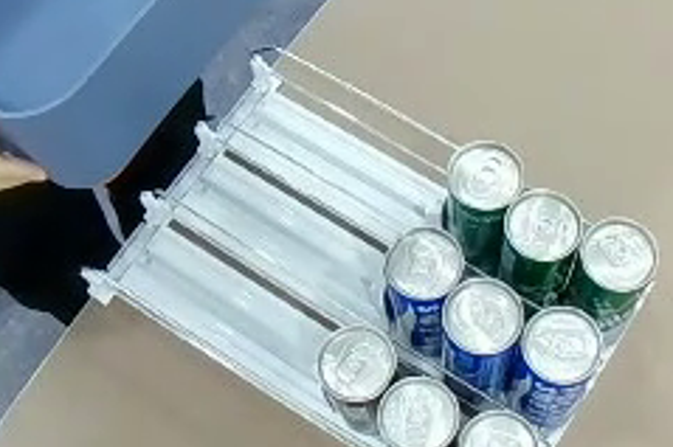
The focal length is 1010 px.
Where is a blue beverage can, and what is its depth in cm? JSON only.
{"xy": [558, 350], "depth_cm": 63.0}
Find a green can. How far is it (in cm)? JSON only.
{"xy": [485, 175], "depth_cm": 67.0}
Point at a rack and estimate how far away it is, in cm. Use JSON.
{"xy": [252, 260], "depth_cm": 80.0}
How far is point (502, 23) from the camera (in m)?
0.872
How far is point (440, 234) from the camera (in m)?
0.660
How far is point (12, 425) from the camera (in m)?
0.761
